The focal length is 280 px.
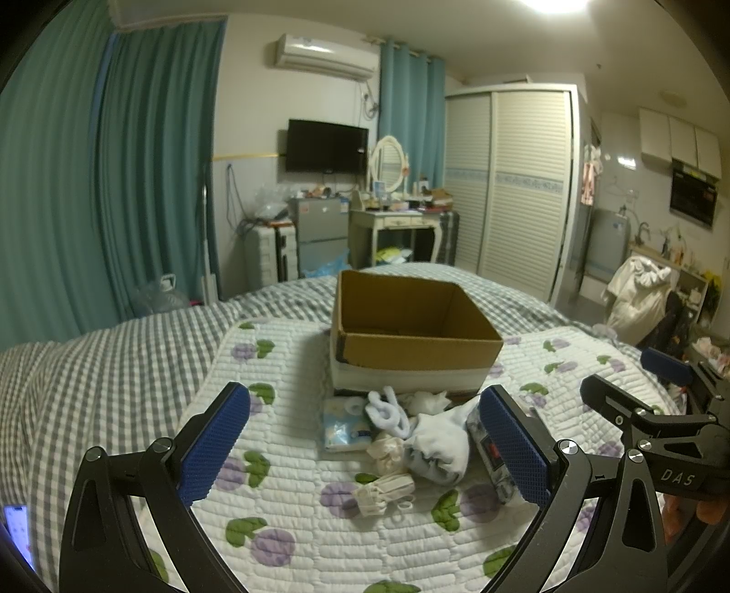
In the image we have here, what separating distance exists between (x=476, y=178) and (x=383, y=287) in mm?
2496

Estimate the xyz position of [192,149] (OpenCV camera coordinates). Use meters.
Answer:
(-1.209, -1.124, 1.513)

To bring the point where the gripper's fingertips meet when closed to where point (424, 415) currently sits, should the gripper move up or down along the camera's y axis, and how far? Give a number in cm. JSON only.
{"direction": "down", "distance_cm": 8.8}

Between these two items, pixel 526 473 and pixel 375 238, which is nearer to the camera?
pixel 526 473

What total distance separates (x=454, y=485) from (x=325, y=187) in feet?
6.69

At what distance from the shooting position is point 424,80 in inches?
82.73

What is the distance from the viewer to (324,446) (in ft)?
0.97

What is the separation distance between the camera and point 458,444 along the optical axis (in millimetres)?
237

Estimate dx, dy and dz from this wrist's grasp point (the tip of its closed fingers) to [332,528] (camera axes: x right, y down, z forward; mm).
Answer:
(-28, 178, 77)

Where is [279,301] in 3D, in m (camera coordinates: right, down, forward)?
(-0.163, -0.010, 0.541)

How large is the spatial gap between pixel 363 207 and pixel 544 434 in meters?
2.24

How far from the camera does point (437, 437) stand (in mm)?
242

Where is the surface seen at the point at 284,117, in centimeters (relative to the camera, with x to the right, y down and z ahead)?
(-59.3, -143.4, 173.3)

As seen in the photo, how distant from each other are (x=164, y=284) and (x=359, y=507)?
158.7 cm

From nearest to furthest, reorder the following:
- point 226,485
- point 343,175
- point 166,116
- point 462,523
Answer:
point 462,523 < point 226,485 < point 166,116 < point 343,175

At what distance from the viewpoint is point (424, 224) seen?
7.553 feet

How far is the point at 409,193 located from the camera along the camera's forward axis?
252.1cm

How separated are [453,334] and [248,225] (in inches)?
68.72

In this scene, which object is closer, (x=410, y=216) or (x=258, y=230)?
(x=258, y=230)

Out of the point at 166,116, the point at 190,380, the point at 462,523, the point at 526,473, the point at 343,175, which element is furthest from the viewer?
the point at 343,175

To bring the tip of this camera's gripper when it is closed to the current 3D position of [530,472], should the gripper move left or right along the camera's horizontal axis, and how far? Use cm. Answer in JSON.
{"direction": "right", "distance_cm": 5.1}

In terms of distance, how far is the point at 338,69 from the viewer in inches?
66.13

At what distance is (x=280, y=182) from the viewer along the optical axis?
192.8cm

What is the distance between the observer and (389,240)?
2503 millimetres

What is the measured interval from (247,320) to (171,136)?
1.87m

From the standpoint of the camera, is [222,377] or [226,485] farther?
[222,377]

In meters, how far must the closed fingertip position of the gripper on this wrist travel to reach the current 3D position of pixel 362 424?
0.20
